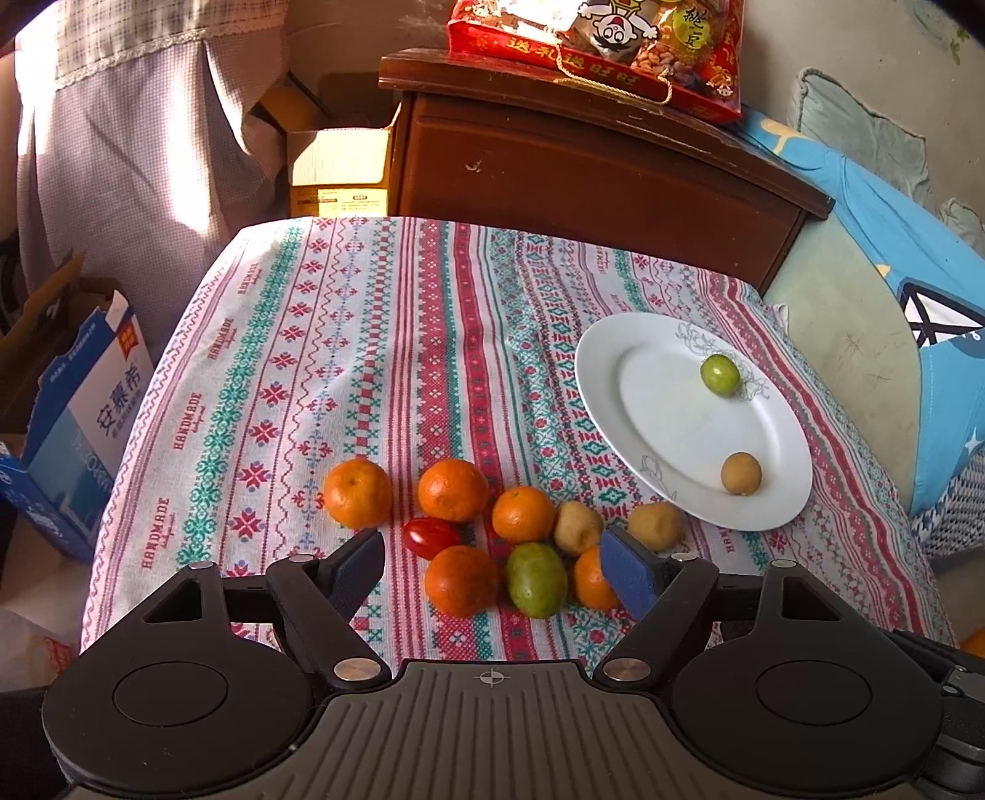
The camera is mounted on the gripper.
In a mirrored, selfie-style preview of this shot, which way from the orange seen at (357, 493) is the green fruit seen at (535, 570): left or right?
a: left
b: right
a
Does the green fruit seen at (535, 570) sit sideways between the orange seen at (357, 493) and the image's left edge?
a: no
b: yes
a
